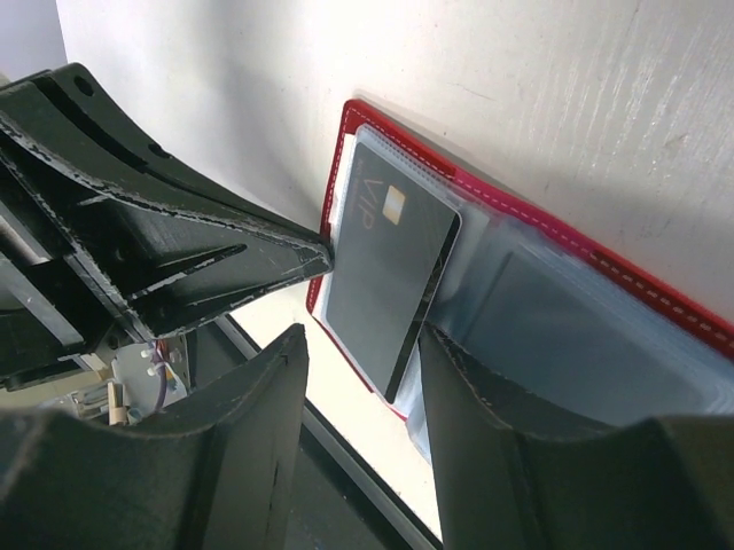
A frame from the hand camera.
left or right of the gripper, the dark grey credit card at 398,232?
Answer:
right
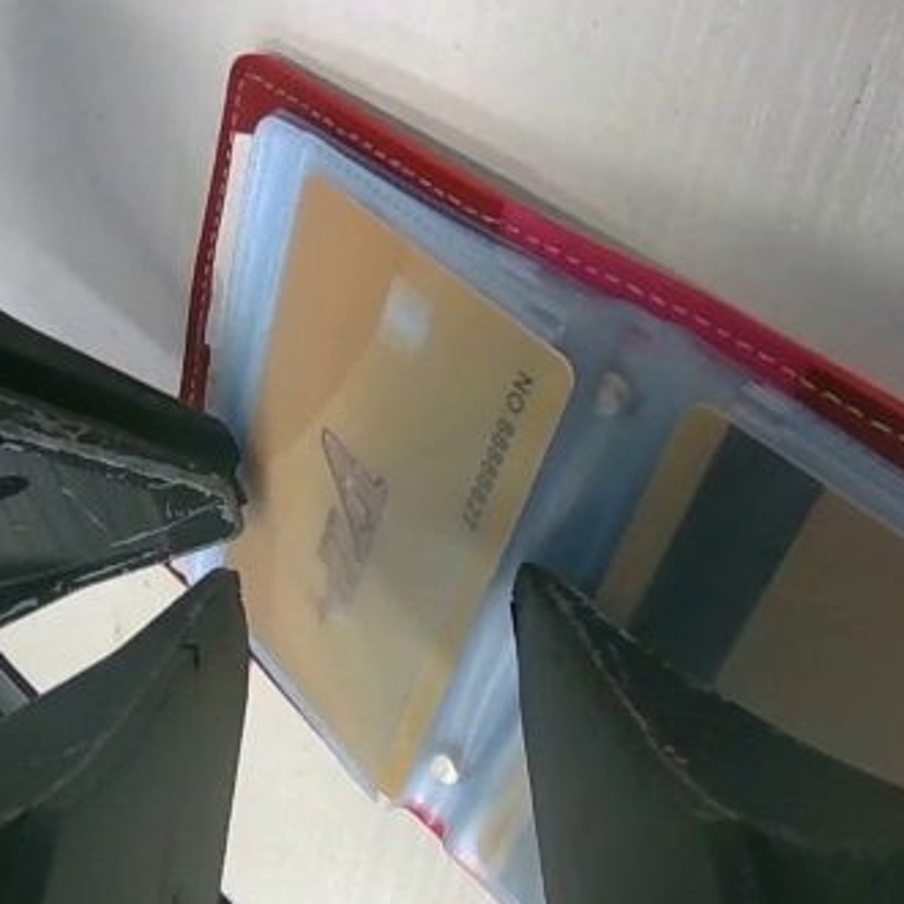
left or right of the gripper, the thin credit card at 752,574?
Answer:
right
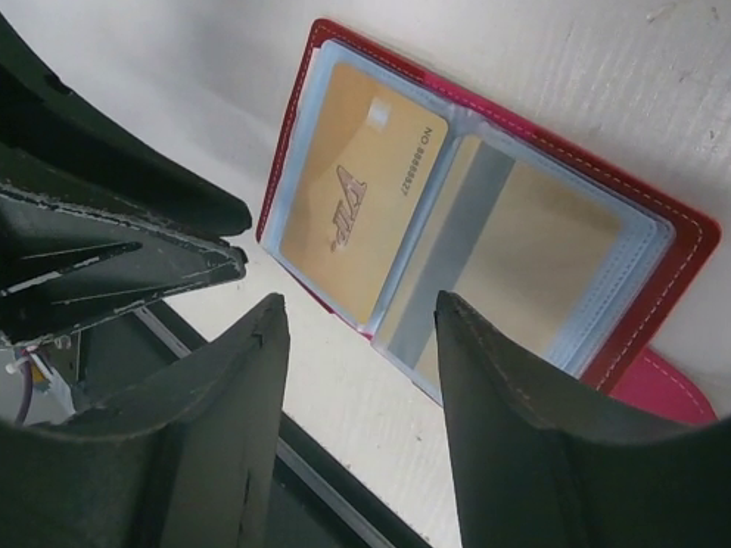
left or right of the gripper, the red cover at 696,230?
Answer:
right
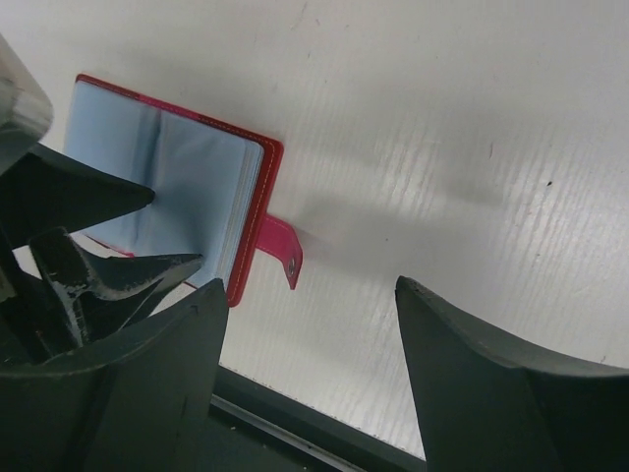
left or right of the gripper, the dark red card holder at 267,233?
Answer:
left
